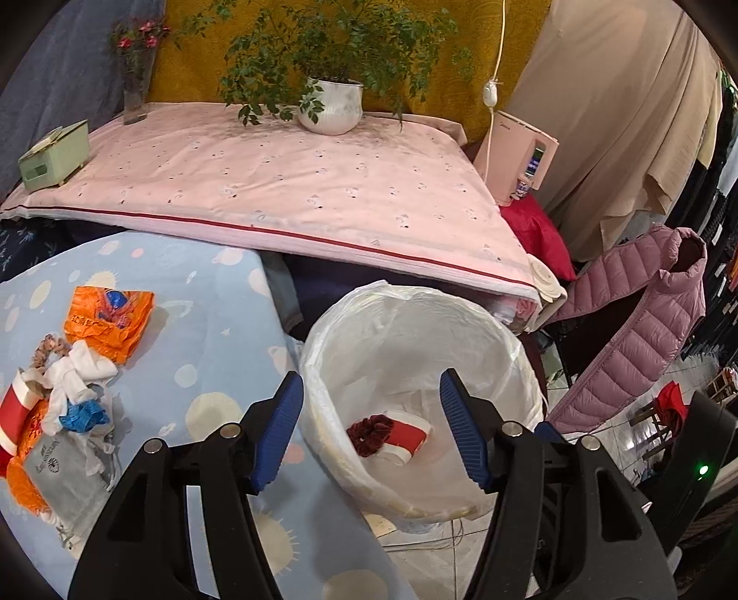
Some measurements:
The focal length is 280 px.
In this image, the depth of point [341, 449] is roughly 19.2 cm.
The red-and-white paper cup at [406, 436] is at a depth of 41.5 cm.
Between the dark red velvet scrunchie at [369, 429] and the blue dotted tablecloth at [221, 333], the distance is 27.3 cm.
The z-distance from the camera to the white plastic-lined bin at [516, 350] is 29.4 cm.
